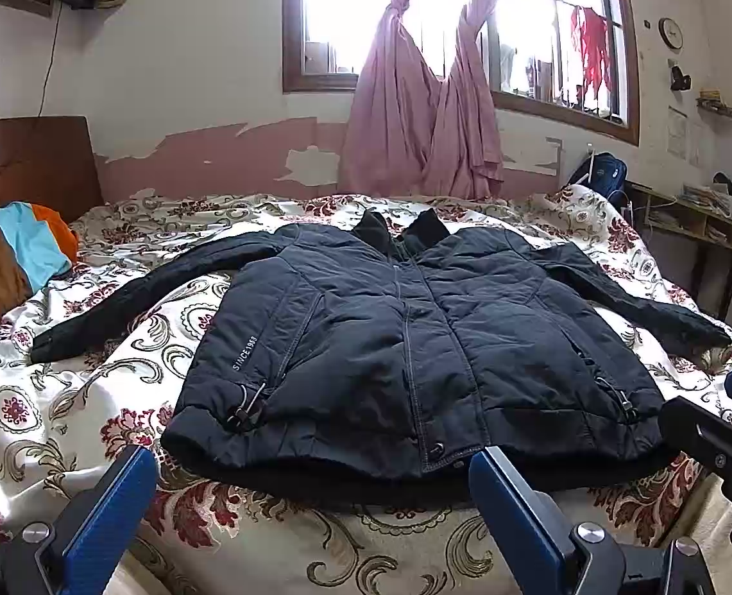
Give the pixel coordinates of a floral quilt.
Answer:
(18, 400)

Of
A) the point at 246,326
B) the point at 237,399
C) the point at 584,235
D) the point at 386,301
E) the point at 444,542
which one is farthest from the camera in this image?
the point at 584,235

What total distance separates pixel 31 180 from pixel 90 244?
33.1 cm

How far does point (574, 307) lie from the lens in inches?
13.14

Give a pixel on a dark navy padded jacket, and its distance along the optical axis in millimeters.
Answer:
(410, 342), 263 millimeters

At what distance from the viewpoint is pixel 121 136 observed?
4.530 feet

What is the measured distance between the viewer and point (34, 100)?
3.093 feet

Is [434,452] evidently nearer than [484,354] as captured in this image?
Yes

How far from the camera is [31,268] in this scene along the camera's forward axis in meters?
0.707

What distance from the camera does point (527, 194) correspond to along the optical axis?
1662 mm

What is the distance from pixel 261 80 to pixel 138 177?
0.672 metres

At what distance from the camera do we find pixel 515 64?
1.499m

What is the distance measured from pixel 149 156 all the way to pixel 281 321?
1.567 metres

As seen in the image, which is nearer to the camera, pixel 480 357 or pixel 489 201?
pixel 480 357

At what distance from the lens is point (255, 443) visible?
0.626 ft

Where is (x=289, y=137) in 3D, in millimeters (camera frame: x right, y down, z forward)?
(-294, -659, 1503)

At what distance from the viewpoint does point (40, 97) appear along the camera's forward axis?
3.195 feet

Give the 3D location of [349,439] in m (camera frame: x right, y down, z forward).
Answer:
(-0.007, 0.073, 0.195)

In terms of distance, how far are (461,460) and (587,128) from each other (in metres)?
1.959
